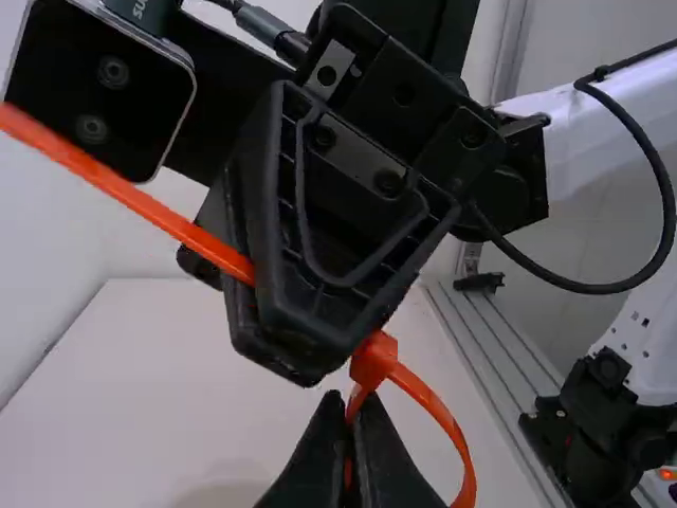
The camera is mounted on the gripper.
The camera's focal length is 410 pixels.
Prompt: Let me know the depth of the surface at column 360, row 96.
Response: It's about 12.7 centimetres away.

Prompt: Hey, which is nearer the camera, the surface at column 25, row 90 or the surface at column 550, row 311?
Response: The surface at column 25, row 90 is in front.

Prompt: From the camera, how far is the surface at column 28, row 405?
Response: Estimated at 55.5 centimetres.

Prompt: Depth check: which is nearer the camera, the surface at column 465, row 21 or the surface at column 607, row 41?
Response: The surface at column 465, row 21, I think.

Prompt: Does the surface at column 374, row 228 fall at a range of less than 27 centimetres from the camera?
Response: yes

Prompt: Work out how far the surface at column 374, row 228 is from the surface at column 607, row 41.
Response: roughly 91.5 centimetres

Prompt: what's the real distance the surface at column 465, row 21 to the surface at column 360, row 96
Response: Around 10.2 centimetres.

